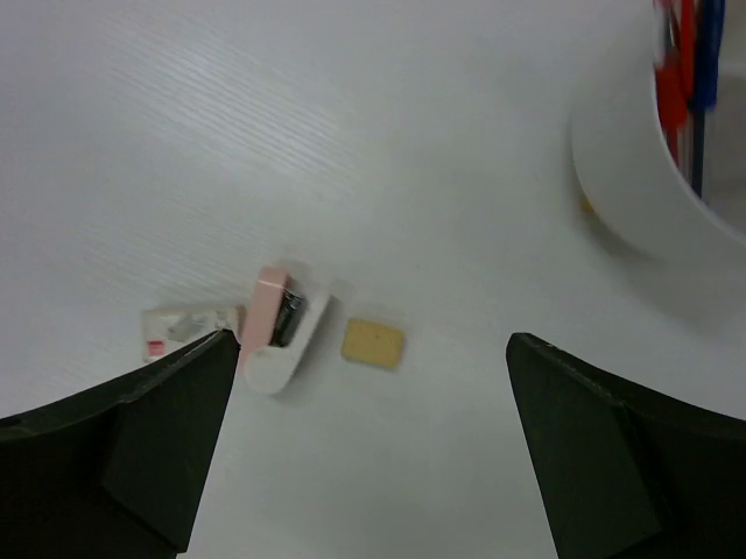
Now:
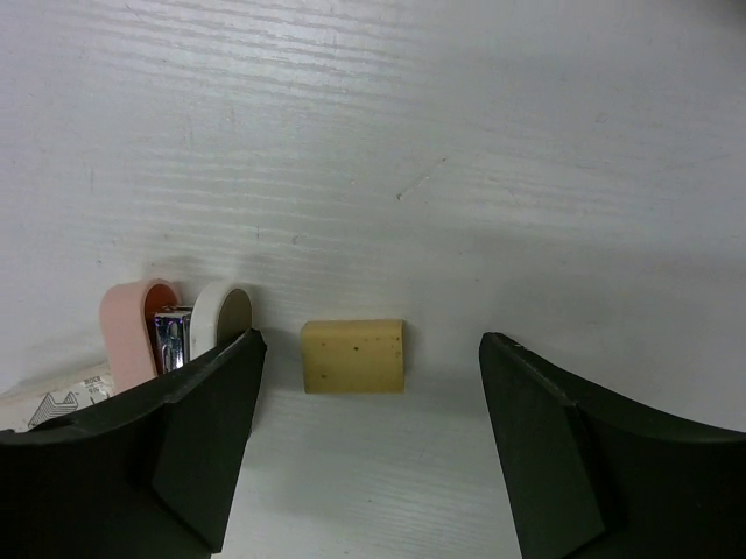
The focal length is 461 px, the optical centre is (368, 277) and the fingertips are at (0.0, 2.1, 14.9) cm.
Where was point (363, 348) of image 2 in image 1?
[381, 337]
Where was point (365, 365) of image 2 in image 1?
[379, 348]
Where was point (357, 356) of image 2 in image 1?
[376, 342]
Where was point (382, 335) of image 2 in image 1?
[393, 334]
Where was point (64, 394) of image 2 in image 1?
[201, 316]
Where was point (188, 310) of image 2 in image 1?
[297, 298]
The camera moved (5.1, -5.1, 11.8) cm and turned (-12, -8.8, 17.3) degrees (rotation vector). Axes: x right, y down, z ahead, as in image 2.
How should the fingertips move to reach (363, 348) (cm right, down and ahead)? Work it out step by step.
Same point in image 1: (381, 337)
Lens distortion: small
Without the rotation = (381, 337) rotated by (12, 8.8, -17.3) degrees = (455, 224)
Shift in y = 224 - 348 = -124 px
Pixels from centre = 224 - 277 = -53 px
Depth = (focal length * move down - pixels from centre * move ahead) / shift = (461 * (-5.1) - (-53) * 11.8) / (-124) = (-2351.1 - (-625.4)) / (-124) = -1725.7 / (-124) = 13.9 cm
Right of the camera = (x - centre x) * depth / focal length = (363 - 368) * 13.9 / 461 = -0.2 cm
Down from the camera = (y - centre y) * depth / focal length = (348 - 277) * 13.9 / 461 = 2.1 cm
Offset = (right, down, depth) - fingertips = (-0.2, 2.1, 13.9) - (0.0, 2.1, 14.9) = (-0.2, 0.0, -1.0) cm
If I closed now, would that point be between the fingertips? yes
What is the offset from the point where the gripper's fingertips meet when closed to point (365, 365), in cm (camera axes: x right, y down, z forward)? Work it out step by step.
Same point in image 1: (379, 348)
Lens distortion: small
Without the rotation = (379, 348) rotated by (12, 8.8, -17.3) degrees = (456, 235)
Shift in y = 235 - 365 = -130 px
Pixels from centre = 235 - 277 = -42 px
Depth = (focal length * move down - pixels from centre * move ahead) / shift = (461 * (-5.1) - (-42) * 11.8) / (-130) = (-2351.1 - (-495.6)) / (-130) = -1855.5 / (-130) = 14.3 cm
Right of the camera = (x - centre x) * depth / focal length = (365 - 368) * 14.3 / 461 = -0.1 cm
Down from the camera = (y - centre y) * depth / focal length = (365 - 277) * 14.3 / 461 = 2.7 cm
Offset = (right, down, depth) - fingertips = (-0.1, 2.7, 14.3) - (0.0, 2.1, 14.9) = (-0.1, 0.6, -0.6) cm
If I closed now, would that point be between the fingertips? yes
